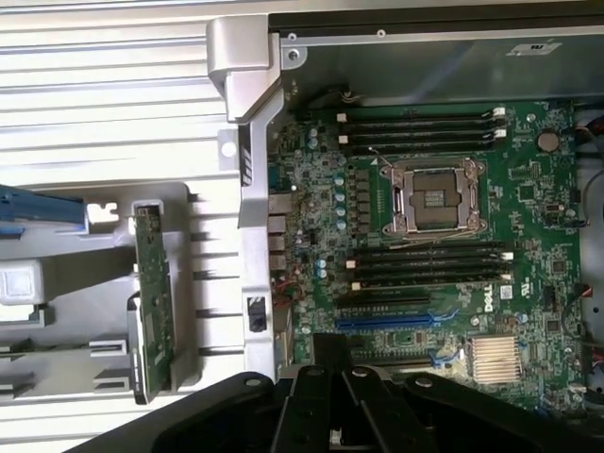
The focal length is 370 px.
> Length of the straight line joining the spot at pixel x=541, y=185 and the spot at pixel x=399, y=43? In metres, please. Tell me briefly.
Around 0.24 meters.
> please estimate depth for the spot at pixel x=399, y=43
In metres, please. Tell me briefly.
Estimated at 0.21 meters.
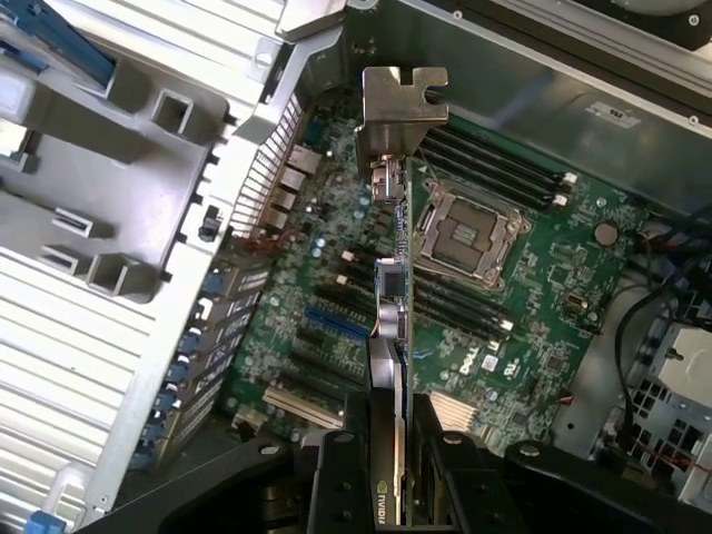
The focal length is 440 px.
> Length of the straight line joining the spot at pixel x=552, y=47 and the spot at pixel x=636, y=473? In metres, please. Tell me briefly.
Around 0.29 meters.
> please estimate depth for the spot at pixel x=239, y=256
In metres, please. Tell me briefly.
Estimated at 0.30 meters.
